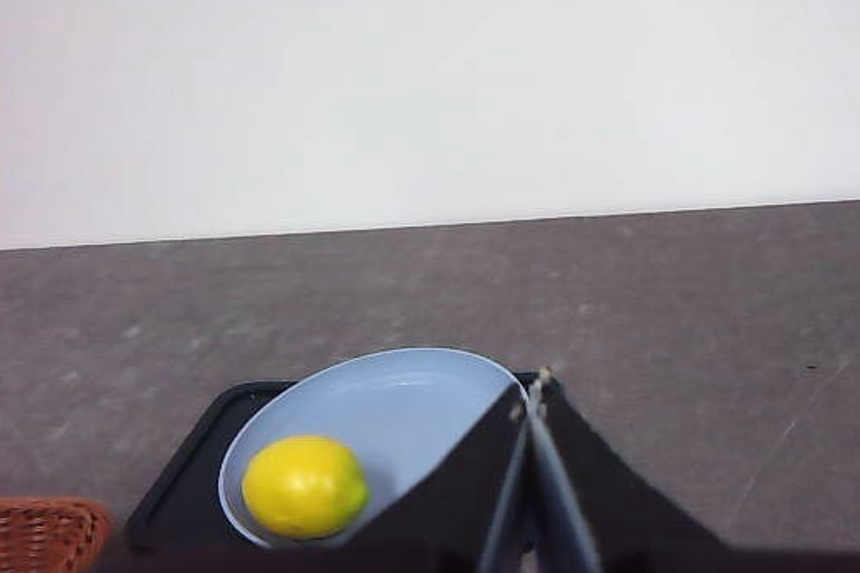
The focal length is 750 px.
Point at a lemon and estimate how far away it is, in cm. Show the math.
Position in the image: (304, 485)
Endpoints: (245, 503), (363, 473)
Size in the image = sqrt((363 - 245)^2 + (503 - 473)^2) = 122 px
Real size: about 6.6 cm
Depth = focal length * real size / size in the image = 750 * 6.6 / 122 = 40.6 cm
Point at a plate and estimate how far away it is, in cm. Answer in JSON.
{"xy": [400, 402], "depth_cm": 54.3}
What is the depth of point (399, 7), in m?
0.732
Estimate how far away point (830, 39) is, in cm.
70.9
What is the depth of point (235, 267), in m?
0.791
